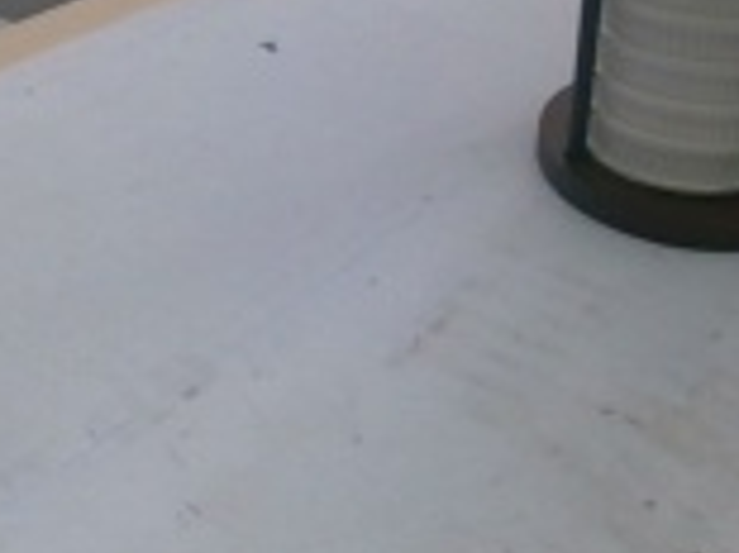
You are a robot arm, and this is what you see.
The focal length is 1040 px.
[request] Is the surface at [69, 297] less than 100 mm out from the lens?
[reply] No.
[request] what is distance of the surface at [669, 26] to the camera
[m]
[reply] 0.312 m.
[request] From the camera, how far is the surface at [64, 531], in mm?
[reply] 252 mm.
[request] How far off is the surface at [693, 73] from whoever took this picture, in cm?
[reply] 31.7 cm.
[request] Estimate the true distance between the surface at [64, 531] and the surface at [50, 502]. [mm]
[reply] 10 mm.
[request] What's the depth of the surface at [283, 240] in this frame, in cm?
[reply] 34.3 cm.
